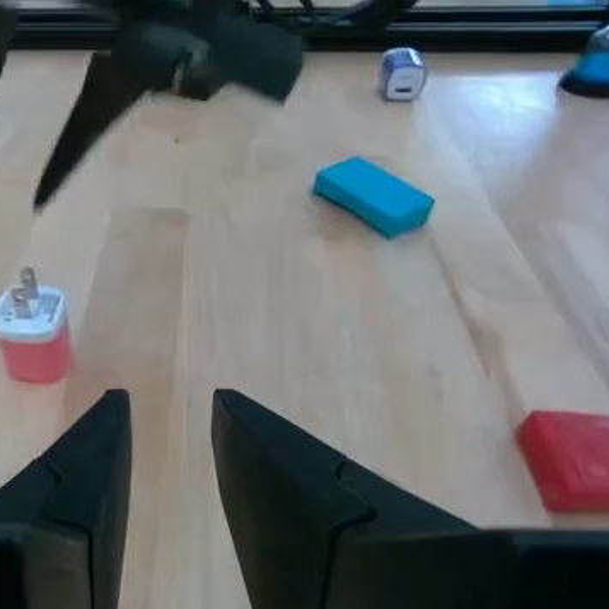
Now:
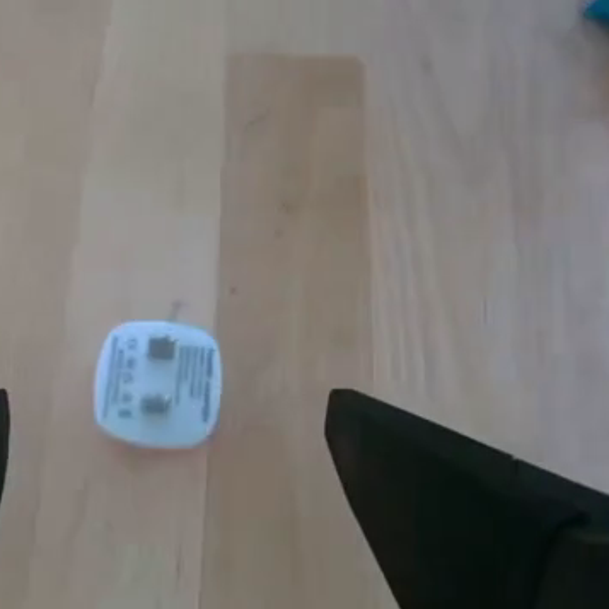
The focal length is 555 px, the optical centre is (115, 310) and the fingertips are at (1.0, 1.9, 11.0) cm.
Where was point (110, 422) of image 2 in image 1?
out of view
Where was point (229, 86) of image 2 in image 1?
[111, 220]
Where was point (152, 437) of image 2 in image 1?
[18, 327]
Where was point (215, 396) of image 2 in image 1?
[58, 313]
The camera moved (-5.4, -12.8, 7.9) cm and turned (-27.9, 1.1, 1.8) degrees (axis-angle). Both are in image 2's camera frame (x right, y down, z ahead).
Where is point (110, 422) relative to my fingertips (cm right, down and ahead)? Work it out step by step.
Same point in image 1: out of view, so can't triangulate
Depth by eye ≈ 12.8 cm
Right of the camera = (x − centre x) × depth / focal length = (110 − 115) × 12.8 / 555 = -0.1 cm
Down from the camera = (y − centre y) × depth / focal length = (422 − 310) × 12.8 / 555 = 2.6 cm
Offset = (right, down, depth) − fingertips = (-0.1, 2.6, 12.8) − (1.0, 1.9, 11.0) = (-1.1, 0.7, 1.8) cm
Would the fingertips close on that exact spot? no
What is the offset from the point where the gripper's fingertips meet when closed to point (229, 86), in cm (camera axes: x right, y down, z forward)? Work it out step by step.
Same point in image 1: (111, 220)
Lens distortion: small
With the camera's turn undone = (111, 220) rotated by (27.9, -1.1, -1.8) degrees = (89, -110)
Parallax in y = -110 − 86 = -196 px
Pixels from centre = -110 − 310 = -420 px
Depth = (focal length × move down − pixels from centre × move ahead) / parallax = (555 × (-12.8) − (-420) × 7.9) / (-196) = (-7104 − (-3318)) / (-196) = -3786 / (-196) = 19.3 cm
Right of the camera = (x − centre x) × depth / focal length = (229 − 115) × 19.3 / 555 = 4.0 cm
Down from the camera = (y − centre y) × depth / focal length = (86 − 310) × 19.3 / 555 = -7.8 cm
Offset = (right, down, depth) − fingertips = (4.0, -7.8, 19.3) − (1.0, 1.9, 11.0) = (3.0, -9.7, 8.3) cm
Would the fingertips close on that exact spot? no
